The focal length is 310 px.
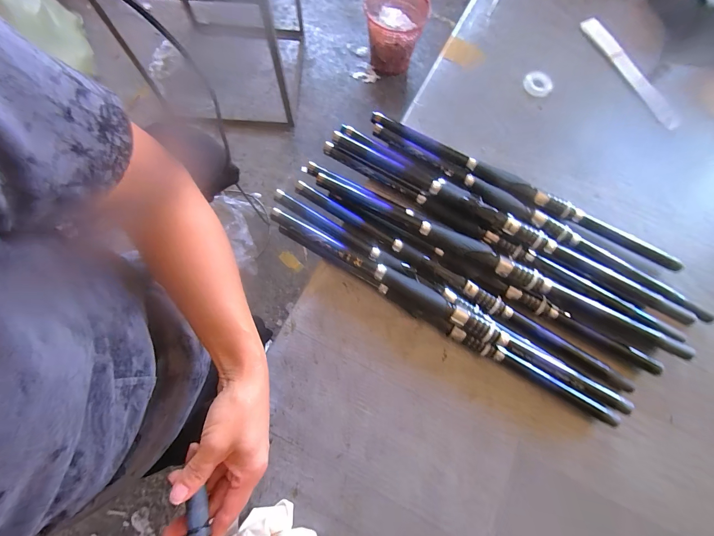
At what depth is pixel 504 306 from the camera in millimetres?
437

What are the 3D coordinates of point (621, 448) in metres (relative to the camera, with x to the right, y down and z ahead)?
(0.350, 0.239, 0.417)

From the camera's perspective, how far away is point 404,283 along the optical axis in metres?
0.42

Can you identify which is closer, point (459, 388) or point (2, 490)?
point (2, 490)

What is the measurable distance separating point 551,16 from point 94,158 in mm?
786

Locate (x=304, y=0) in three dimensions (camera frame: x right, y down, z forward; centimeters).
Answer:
(-27.0, -136.8, 160.7)

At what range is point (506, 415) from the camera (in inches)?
16.52

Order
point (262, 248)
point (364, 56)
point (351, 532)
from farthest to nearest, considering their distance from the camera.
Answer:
point (364, 56) > point (262, 248) > point (351, 532)

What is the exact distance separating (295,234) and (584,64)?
0.62 metres

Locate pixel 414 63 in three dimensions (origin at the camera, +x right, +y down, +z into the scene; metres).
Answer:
(0.280, -1.000, 1.535)

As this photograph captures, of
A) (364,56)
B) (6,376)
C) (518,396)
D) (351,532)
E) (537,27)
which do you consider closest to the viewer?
(6,376)

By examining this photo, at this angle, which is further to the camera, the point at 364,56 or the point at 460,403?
the point at 364,56

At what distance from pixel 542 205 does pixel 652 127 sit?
0.30 m

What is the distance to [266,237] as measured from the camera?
1.30 metres

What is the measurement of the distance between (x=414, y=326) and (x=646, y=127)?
1.830ft

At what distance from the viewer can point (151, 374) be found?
0.29 m

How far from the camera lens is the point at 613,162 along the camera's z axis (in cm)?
53.2

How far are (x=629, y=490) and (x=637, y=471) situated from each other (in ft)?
0.09

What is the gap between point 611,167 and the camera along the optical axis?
0.53m

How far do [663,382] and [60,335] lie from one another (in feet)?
2.15

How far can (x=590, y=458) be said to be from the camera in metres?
0.41

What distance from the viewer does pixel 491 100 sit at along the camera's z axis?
56.1 centimetres

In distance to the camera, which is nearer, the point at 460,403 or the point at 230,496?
the point at 230,496
